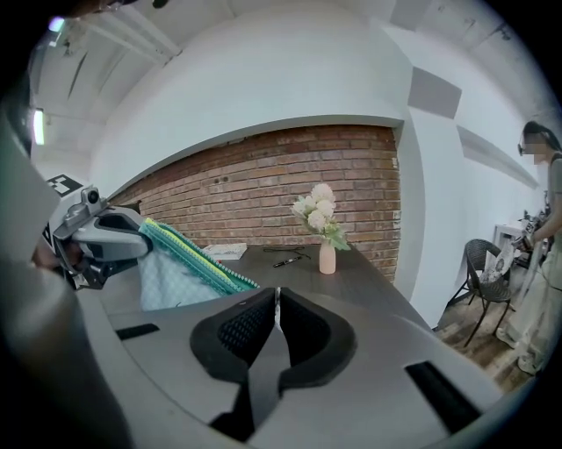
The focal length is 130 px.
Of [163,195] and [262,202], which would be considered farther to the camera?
[163,195]

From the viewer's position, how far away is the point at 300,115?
528mm

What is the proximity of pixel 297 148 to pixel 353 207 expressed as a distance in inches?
17.94

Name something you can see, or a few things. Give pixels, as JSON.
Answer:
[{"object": "pouch", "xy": [185, 260]}]

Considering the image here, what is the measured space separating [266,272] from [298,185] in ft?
1.59

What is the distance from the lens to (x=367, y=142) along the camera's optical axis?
603 millimetres

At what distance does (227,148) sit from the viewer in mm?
759

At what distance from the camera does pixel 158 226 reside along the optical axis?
0.11 metres

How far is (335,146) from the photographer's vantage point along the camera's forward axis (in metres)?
0.65

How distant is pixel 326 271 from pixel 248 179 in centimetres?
64.8

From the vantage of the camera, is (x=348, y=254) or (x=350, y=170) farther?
(x=350, y=170)

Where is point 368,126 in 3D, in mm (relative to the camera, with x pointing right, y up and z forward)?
(508, 559, 581)

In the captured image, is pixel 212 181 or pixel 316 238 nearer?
pixel 316 238

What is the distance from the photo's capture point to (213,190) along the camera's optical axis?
2.698ft

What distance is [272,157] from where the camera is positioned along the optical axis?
721 mm

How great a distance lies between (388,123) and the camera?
1.603 feet

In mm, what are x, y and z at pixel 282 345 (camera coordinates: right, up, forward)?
(4, -244, 208)

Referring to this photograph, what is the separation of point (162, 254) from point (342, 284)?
16.99 inches
